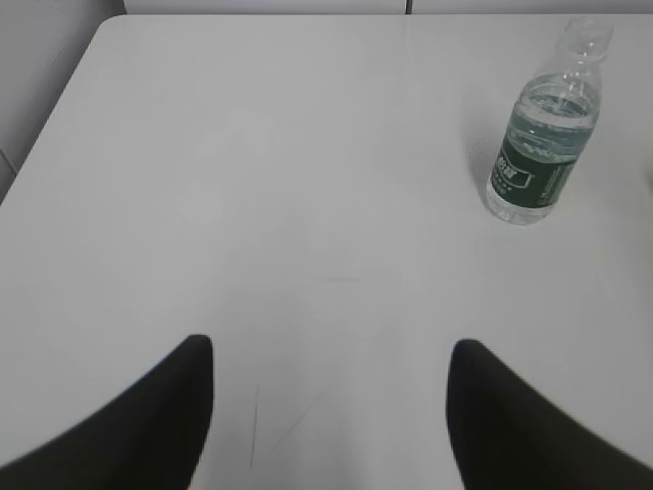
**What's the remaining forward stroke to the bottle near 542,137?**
That'd be 0.276 m.

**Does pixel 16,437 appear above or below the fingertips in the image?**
Pixel 16,437 appears below the fingertips in the image.

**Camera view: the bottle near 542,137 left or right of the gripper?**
Right, judging by the image.

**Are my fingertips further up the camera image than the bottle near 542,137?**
No.

